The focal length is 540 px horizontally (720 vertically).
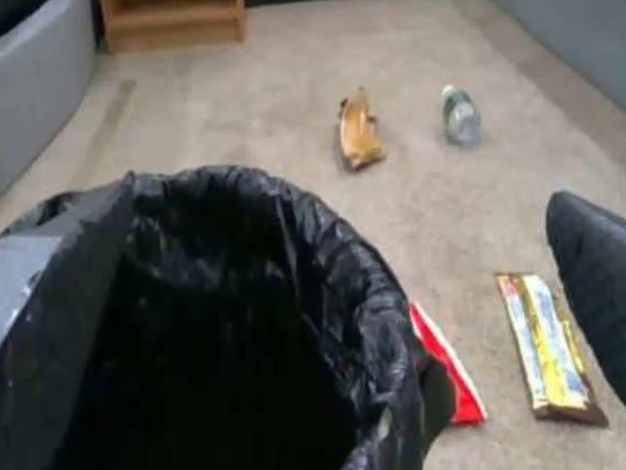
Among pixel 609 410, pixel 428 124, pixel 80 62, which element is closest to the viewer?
pixel 609 410

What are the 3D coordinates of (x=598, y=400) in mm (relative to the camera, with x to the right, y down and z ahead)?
(311, 135, 599)

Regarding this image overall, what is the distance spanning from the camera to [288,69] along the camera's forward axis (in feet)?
4.511

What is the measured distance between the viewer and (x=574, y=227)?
12.4 centimetres

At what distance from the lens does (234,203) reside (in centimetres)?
36.8

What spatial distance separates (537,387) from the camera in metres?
0.595

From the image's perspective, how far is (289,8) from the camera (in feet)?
5.882

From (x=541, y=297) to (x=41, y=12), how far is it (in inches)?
42.07

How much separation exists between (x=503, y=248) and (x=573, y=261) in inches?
27.97

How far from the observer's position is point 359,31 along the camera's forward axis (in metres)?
1.579

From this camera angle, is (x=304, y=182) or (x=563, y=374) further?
(x=304, y=182)

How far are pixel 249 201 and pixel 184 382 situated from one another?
120 millimetres

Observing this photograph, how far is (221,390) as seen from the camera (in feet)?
1.316

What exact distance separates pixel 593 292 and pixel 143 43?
158.6 centimetres

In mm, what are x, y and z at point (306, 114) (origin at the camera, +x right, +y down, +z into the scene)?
(-14, -196, 1167)

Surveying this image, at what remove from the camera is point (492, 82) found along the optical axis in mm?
1258

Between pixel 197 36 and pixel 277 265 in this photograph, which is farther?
pixel 197 36

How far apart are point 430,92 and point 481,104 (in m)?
0.119

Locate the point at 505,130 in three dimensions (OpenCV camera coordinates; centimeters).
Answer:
(38.3, -15.7, 107.6)

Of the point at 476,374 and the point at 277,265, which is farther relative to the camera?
the point at 476,374

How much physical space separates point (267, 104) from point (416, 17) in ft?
2.230

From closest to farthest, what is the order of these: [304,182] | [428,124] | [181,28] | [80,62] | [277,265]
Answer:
[277,265]
[304,182]
[428,124]
[80,62]
[181,28]

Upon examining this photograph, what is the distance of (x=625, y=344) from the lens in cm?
11.1
